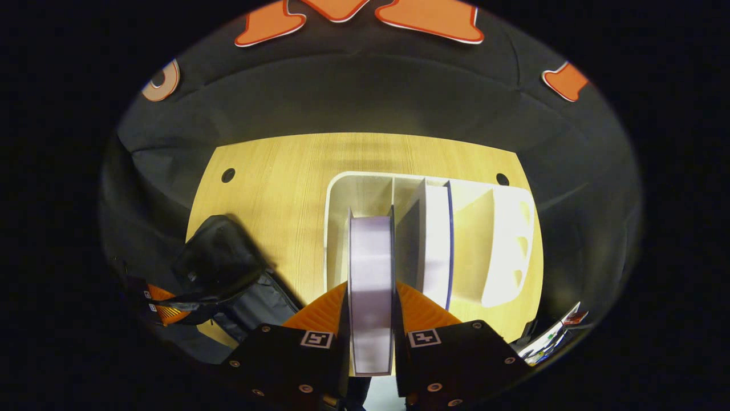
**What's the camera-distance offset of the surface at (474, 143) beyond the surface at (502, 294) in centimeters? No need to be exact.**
Roughly 26 cm farther from the camera.

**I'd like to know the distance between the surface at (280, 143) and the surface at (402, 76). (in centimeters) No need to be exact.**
I get 41 cm.

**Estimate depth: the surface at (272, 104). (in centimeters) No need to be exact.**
Somewhere near 30 cm.

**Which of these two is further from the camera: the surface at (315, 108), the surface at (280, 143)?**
The surface at (280, 143) sits farther back.

